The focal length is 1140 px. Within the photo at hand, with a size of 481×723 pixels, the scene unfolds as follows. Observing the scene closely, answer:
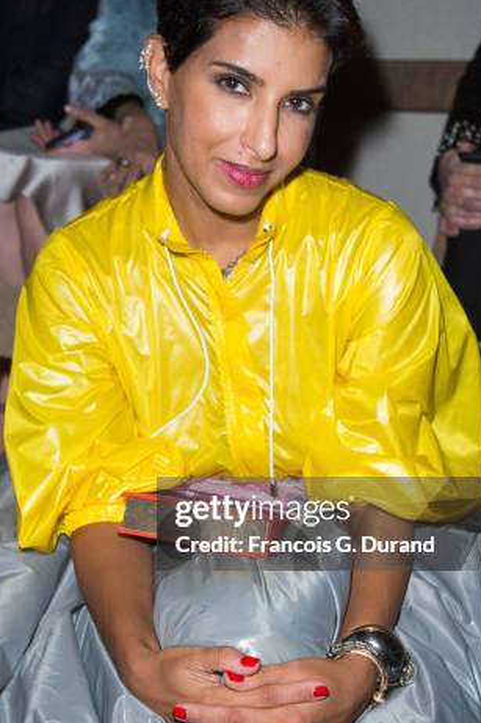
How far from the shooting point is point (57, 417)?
1.16m

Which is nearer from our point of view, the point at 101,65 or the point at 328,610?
the point at 328,610

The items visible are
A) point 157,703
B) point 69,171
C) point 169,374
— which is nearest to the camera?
point 157,703

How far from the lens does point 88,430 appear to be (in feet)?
3.81

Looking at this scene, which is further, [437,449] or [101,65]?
[101,65]

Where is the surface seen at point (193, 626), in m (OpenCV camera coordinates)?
(-0.04, 0.25, 1.06)

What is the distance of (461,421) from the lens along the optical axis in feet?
3.97

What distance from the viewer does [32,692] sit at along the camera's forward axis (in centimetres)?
107

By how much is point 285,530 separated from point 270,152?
0.38 m

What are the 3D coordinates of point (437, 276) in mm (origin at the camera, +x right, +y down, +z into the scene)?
(207, -89, 1191)

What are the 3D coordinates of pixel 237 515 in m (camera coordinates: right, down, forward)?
(0.00, 0.15, 1.12)

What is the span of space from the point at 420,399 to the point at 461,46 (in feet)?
4.47

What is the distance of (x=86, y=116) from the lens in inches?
82.5

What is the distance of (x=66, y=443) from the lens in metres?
1.15

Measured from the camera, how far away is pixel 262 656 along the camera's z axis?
1.01m

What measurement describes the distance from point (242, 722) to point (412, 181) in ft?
5.27

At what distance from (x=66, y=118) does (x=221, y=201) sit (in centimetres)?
136

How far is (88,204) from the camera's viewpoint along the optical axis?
2059 mm

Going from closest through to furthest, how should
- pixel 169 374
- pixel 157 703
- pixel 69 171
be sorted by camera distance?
pixel 157 703 → pixel 169 374 → pixel 69 171

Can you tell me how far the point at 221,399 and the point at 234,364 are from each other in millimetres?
41

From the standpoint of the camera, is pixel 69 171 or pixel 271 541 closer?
pixel 271 541

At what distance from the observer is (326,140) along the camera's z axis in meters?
2.47

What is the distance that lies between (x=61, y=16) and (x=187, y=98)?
4.24ft
